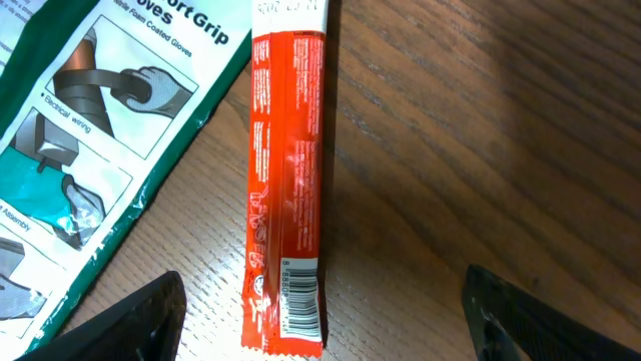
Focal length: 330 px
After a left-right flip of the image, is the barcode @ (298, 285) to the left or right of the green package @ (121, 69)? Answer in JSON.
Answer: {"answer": "left"}
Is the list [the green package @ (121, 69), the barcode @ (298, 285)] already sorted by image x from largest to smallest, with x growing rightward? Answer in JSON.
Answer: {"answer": "no"}
